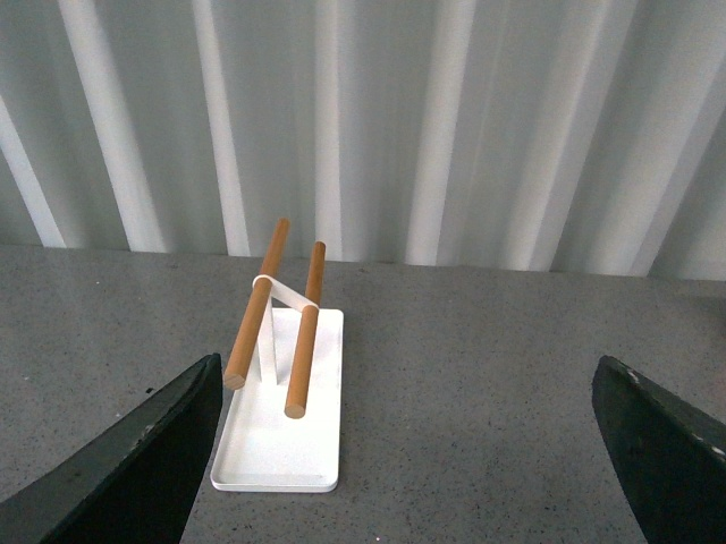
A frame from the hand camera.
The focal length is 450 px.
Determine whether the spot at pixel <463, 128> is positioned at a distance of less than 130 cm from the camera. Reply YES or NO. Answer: YES.
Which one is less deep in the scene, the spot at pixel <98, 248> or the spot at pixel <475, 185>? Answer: The spot at pixel <475, 185>.
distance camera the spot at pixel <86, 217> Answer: 73.8 cm.
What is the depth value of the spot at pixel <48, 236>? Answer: 72.3 cm.
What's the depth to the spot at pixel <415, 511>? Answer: 37.3 cm.
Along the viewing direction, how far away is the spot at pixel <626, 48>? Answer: 56.5 cm.
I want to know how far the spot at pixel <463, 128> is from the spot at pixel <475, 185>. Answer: 9.5 cm.
